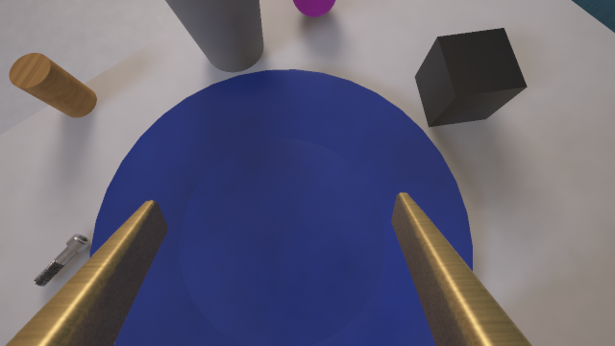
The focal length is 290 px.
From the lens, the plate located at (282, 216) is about 21.1 centimeters away.
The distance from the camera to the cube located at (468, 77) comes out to 19.0 centimeters.
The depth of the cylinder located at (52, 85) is 20.6 centimeters.
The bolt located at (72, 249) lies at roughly 20.1 centimeters from the camera.
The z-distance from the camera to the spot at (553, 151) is 22.4 centimeters.
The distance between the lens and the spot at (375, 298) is 19.4 centimeters.
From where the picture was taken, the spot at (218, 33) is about 19.9 centimeters away.
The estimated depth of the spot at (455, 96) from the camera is 18.7 centimeters.
